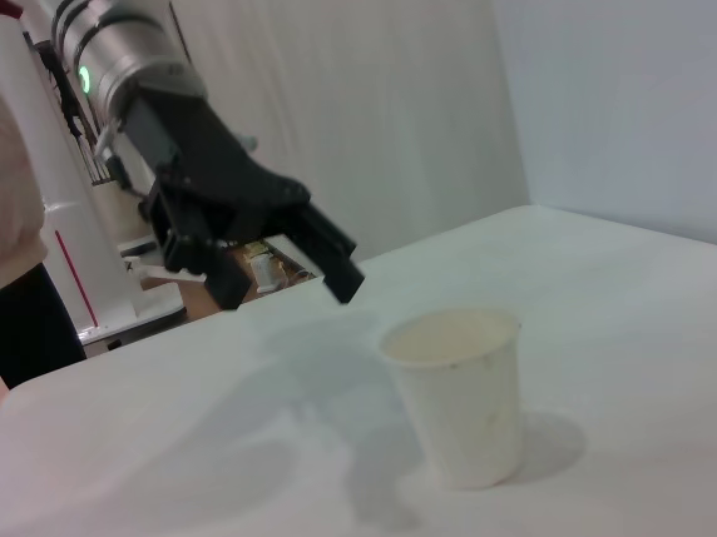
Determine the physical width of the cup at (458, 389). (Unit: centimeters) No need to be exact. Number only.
6
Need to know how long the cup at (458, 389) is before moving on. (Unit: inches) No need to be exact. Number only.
4
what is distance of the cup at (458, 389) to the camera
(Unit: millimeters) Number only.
374
